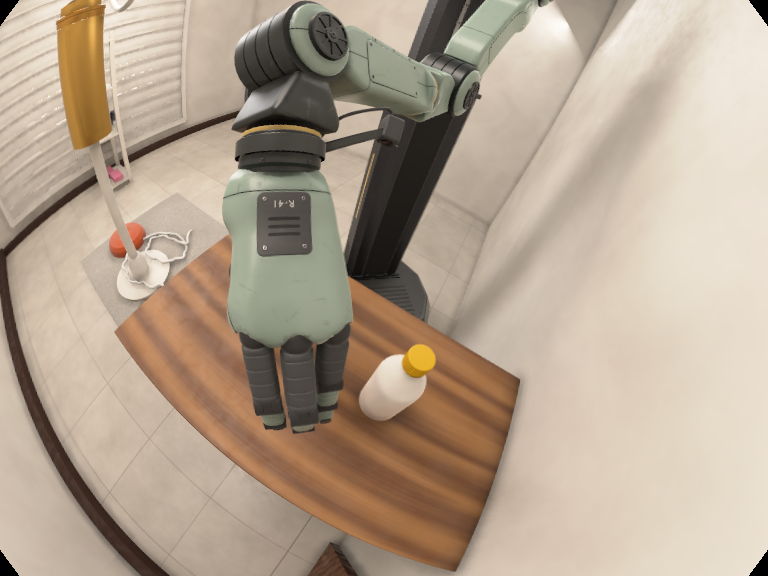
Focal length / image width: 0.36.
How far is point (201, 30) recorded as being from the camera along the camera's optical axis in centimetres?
144.2

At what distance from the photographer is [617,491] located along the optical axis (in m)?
0.158

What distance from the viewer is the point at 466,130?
1953mm

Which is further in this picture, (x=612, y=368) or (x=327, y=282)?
(x=612, y=368)

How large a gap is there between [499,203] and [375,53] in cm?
232.6

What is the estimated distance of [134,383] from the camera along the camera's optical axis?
2.808ft

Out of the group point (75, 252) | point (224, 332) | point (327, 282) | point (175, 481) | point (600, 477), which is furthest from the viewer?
point (75, 252)

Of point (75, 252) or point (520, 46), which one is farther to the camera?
point (520, 46)

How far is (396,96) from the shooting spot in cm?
24.7

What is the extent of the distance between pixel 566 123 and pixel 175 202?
8.519 feet

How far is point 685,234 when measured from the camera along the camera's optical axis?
217 millimetres

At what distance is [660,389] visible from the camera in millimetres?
182

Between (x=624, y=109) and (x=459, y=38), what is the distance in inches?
24.67

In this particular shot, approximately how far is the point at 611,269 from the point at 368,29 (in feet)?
8.361

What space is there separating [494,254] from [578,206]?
0.896m

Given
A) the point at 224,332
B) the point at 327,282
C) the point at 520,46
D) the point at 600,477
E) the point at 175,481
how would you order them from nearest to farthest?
the point at 327,282, the point at 600,477, the point at 224,332, the point at 175,481, the point at 520,46

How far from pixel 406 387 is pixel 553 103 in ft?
7.357

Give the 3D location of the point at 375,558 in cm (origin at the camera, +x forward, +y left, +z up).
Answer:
(48.6, 2.2, -70.3)

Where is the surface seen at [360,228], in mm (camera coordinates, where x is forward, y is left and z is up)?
(1032, 88, 223)

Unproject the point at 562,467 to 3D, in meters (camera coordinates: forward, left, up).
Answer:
(0.260, -0.233, -0.234)

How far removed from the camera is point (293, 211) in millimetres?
161

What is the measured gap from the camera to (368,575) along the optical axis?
436mm

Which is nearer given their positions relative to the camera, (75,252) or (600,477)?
(600,477)
